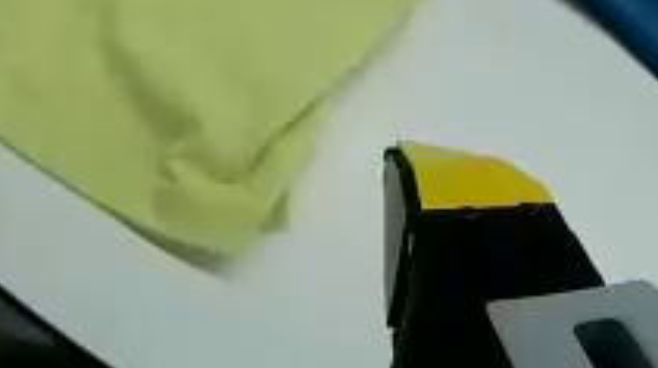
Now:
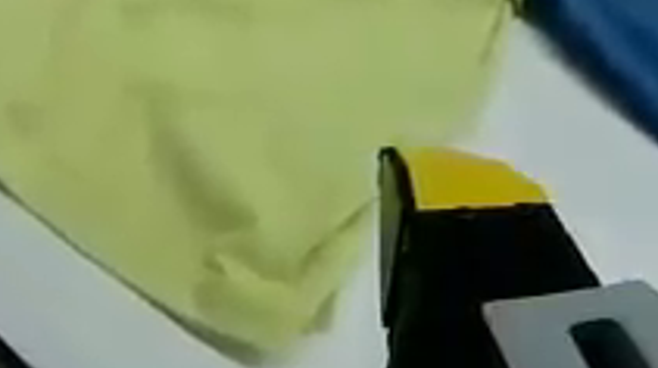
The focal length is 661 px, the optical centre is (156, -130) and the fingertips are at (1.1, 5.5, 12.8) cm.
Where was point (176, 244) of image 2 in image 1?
[132, 156]
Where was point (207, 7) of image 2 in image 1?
out of view
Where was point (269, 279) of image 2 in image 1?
[222, 182]
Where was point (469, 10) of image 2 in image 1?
out of view
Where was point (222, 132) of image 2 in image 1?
[169, 39]
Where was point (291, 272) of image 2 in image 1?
[242, 173]
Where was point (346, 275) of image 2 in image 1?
[296, 174]
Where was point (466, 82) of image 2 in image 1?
out of view
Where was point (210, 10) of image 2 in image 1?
out of view
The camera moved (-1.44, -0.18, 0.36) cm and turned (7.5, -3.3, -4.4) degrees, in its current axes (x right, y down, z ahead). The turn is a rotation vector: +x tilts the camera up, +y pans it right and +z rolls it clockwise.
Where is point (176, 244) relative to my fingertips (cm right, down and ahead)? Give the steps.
Match in image 1: (132, 156)
Lens distortion: too large to triangulate
Estimated depth ≈ 22.2 cm
Right of the camera ≈ 0.7 cm
Down from the camera ≈ 14.2 cm
Offset = (right, down, depth) − fingertips = (0.7, 14.2, 22.2) − (1.1, 5.5, 12.8) = (-0.4, 8.7, 9.4) cm
Between the fingers? no
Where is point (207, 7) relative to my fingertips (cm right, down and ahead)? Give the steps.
Match in image 1: out of view, so can't triangulate
Estimated depth ≈ 32.8 cm
Right of the camera = (x − centre x) × depth ÷ focal length = (207 − 156) × 32.8 ÷ 661 = 2.5 cm
Down from the camera = (y − centre y) × depth ÷ focal length = (7 − (-130)) × 32.8 ÷ 661 = 6.8 cm
Offset = (right, down, depth) − fingertips = (2.5, 6.8, 32.8) − (1.1, 5.5, 12.8) = (1.4, 1.3, 20.0) cm
Between the fingers? no
